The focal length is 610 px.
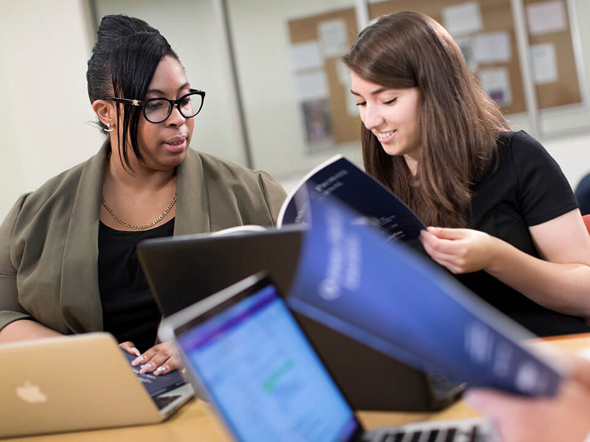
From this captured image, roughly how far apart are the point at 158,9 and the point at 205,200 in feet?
10.9

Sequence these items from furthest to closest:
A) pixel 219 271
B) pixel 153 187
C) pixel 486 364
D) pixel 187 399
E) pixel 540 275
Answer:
pixel 153 187, pixel 540 275, pixel 187 399, pixel 219 271, pixel 486 364

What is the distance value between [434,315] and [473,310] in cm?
4

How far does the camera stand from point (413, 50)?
148 cm

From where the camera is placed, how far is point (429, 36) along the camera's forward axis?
149 centimetres

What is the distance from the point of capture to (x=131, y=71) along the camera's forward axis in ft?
5.48

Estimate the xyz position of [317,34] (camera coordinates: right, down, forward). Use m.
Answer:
(0.16, -1.36, 4.45)

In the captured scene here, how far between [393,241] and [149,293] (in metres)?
0.84

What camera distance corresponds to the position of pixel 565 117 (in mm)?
4047

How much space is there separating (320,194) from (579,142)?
3341 millimetres

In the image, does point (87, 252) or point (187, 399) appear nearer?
point (187, 399)

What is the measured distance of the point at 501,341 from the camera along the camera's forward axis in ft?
1.62

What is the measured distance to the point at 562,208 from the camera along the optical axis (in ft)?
4.63

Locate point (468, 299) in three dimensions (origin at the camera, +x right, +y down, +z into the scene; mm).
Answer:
(146, 66, 519)

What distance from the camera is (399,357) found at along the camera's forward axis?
891 mm

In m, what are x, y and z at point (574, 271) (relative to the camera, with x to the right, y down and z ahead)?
(0.61, 0.11, 1.35)

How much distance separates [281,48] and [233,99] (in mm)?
515

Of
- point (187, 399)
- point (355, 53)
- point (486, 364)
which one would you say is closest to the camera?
point (486, 364)

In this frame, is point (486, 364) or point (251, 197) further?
point (251, 197)

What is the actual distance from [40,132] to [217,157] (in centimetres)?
300

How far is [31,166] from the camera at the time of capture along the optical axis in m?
4.44

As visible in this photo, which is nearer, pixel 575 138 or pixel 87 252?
pixel 87 252

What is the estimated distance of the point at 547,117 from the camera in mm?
4090
